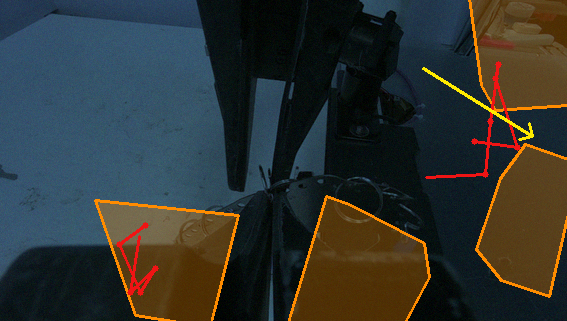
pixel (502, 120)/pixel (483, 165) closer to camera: pixel (483, 165)
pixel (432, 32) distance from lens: 68 centimetres
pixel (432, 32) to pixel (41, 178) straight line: 81 centimetres
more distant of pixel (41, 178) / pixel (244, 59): pixel (41, 178)
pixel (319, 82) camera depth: 13 centimetres
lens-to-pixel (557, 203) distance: 38 centimetres
